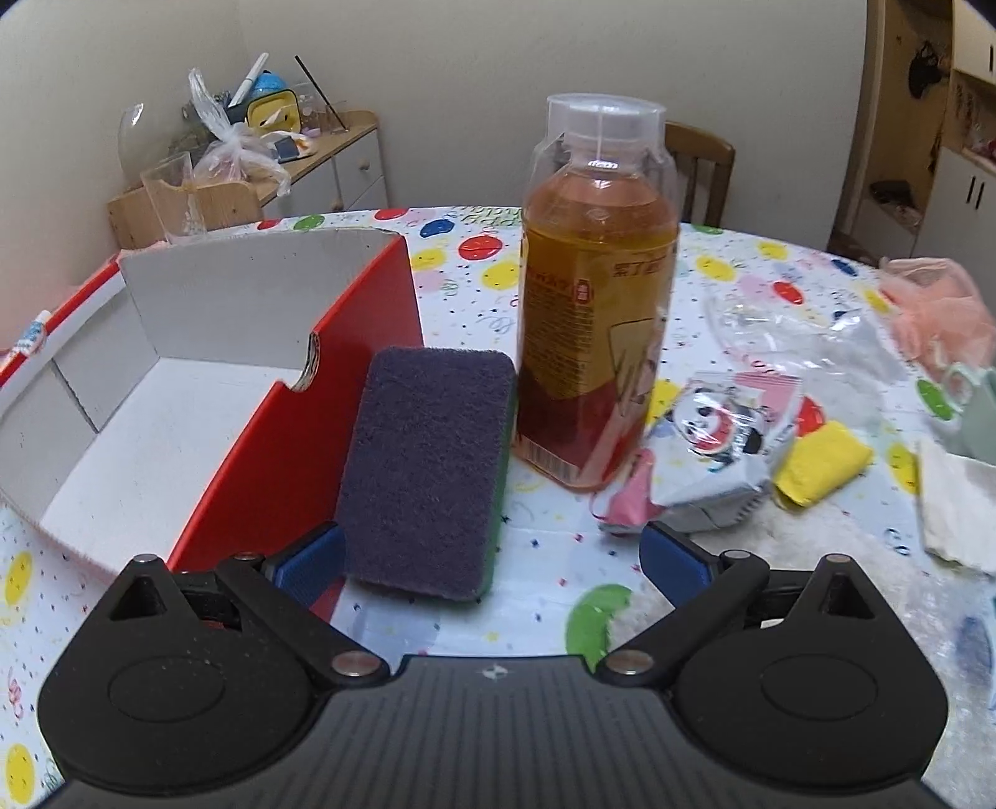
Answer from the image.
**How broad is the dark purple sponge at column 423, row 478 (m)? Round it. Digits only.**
0.07

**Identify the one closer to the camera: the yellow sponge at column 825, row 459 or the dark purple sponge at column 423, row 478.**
dark purple sponge

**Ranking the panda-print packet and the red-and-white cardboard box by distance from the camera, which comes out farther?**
red-and-white cardboard box

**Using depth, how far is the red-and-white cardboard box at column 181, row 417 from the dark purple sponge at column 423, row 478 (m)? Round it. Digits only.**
0.23

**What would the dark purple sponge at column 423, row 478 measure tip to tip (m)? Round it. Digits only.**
0.10

